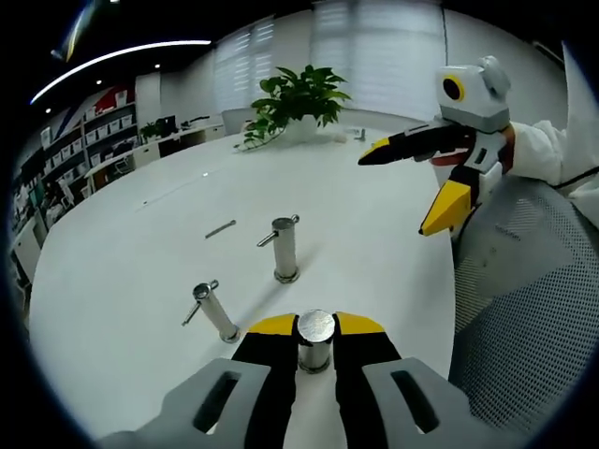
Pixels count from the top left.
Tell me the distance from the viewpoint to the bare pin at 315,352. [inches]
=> 3.8 inches
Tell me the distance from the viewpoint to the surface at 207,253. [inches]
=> 8.9 inches
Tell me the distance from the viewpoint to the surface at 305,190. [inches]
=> 15.0 inches
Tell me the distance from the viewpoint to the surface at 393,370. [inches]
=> 2.0 inches
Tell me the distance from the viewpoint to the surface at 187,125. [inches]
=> 113.8 inches
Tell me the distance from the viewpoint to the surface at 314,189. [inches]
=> 15.2 inches
